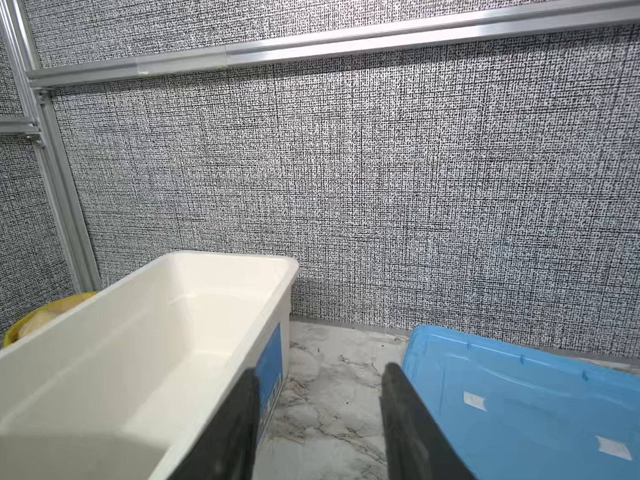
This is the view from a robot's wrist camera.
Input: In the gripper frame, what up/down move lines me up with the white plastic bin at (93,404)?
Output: down 25.0 centimetres
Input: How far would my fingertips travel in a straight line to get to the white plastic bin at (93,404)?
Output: about 39.2 centimetres
